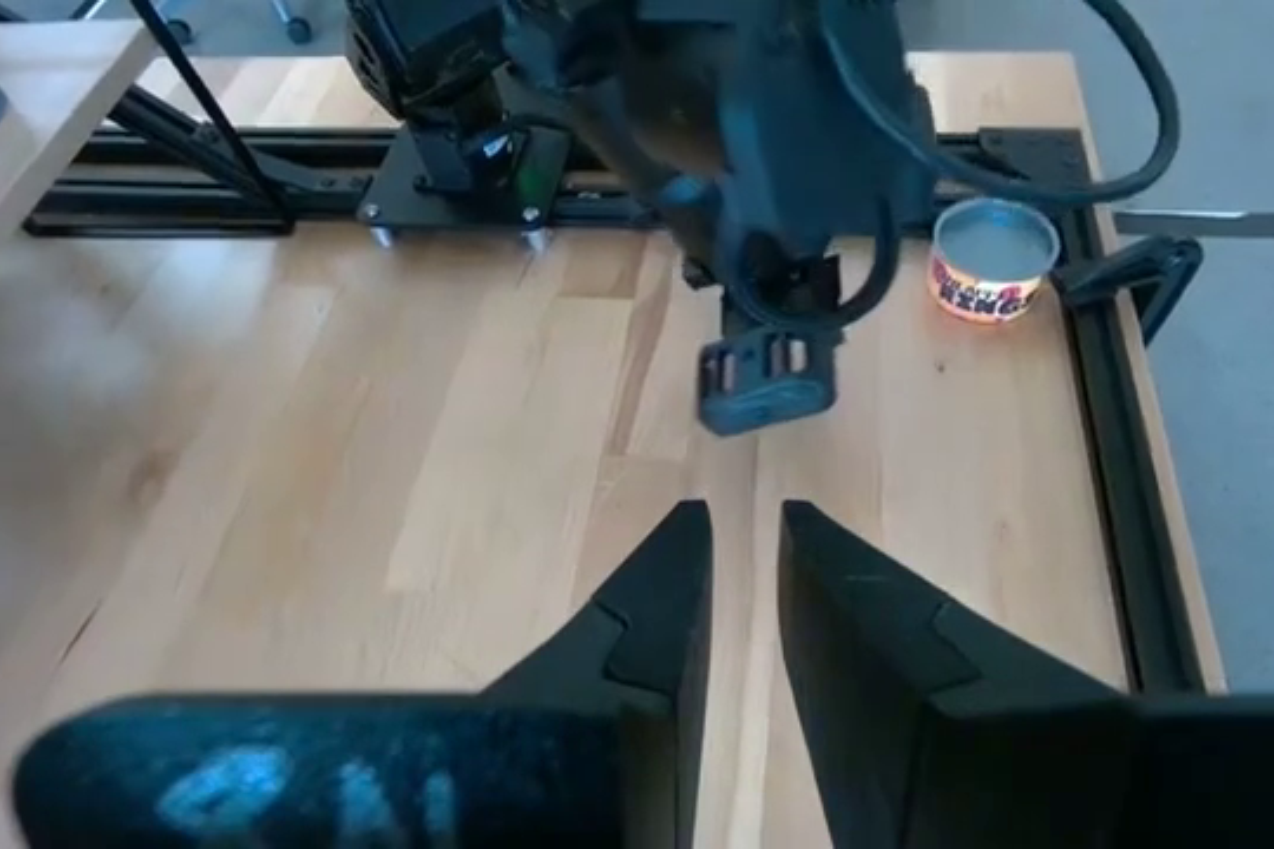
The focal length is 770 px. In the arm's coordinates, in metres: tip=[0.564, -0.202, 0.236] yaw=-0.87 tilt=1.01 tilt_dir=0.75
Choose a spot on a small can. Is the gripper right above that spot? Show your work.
Small can: pixel (994, 251)
Going straight down, the gripper lands at: (752, 828)
Offset right in the picture ≈ 0.146 m
Offset up in the picture ≈ 0.267 m
Picture right, in the arm's axes = (cos(yaw), sin(yaw)) = (cos(-0.87), sin(-0.87)) = (0.645, -0.764)
Picture up, in the arm's axes = (-sin(yaw), cos(yaw)) = (0.764, 0.645)
Move = offset right * picture right + offset up * picture up = 0.146 * (0.645, -0.764) + 0.267 * (0.764, 0.645) = (0.298, 0.061) m
Goal = tip + move = (0.564, -0.202) + (0.298, 0.061) = (0.862, -0.141) m
Length of the move = sqrt(0.298^2 + 0.061^2) = 0.304 m
Lined up (within 0.02 m)? 0.304 >= 0.02, so no
